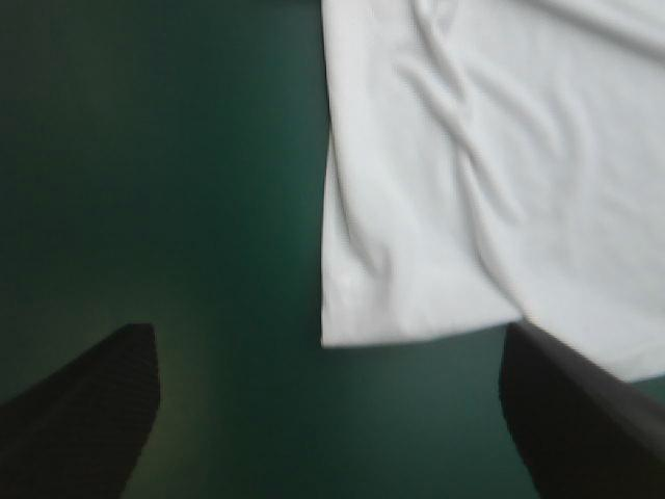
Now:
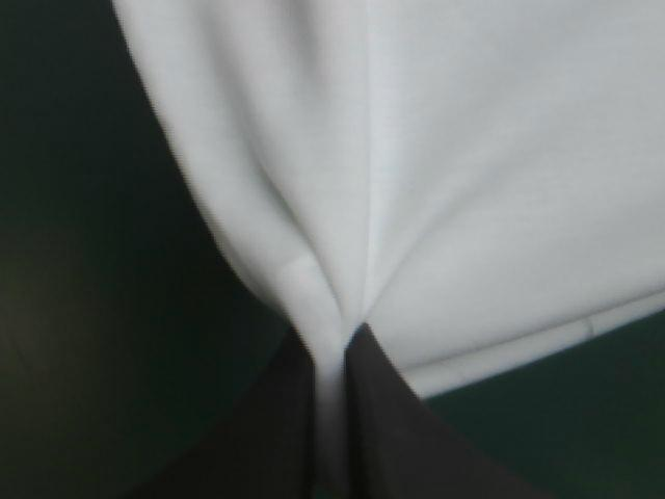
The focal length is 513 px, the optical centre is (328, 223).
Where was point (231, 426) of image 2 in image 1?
on the gripper
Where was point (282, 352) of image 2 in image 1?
on the gripper
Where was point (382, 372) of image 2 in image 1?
on the gripper
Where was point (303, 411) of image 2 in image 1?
on the gripper
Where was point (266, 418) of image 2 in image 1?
on the gripper
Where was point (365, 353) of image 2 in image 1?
on the gripper
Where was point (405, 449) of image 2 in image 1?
on the gripper
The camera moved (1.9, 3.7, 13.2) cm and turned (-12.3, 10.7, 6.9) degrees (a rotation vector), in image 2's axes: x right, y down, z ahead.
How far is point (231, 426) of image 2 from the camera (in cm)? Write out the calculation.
Match in image 1: it moves with the camera, so can't triangulate
Depth by eye ≈ 7.5 cm
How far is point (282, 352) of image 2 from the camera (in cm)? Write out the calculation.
Match in image 1: it moves with the camera, so can't triangulate
Depth by eye ≈ 10.0 cm
